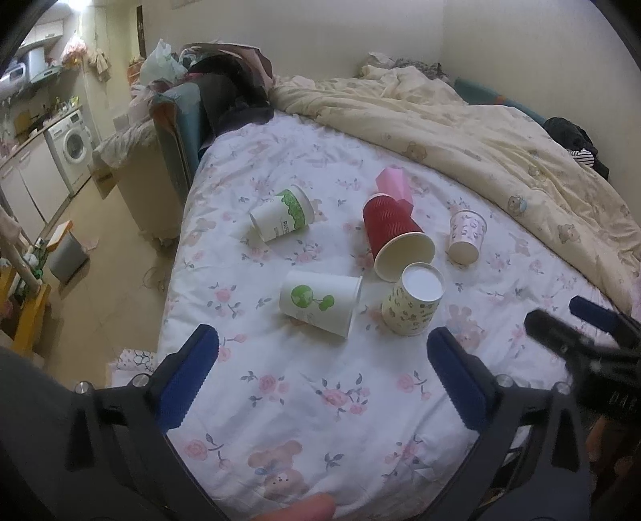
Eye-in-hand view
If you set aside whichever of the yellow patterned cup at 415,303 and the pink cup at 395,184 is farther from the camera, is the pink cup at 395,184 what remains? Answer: No
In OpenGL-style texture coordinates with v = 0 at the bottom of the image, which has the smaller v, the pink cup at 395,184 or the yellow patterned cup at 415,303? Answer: The yellow patterned cup
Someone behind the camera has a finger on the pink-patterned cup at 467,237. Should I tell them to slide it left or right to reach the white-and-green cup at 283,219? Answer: Left
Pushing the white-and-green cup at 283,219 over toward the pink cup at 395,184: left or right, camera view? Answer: Right
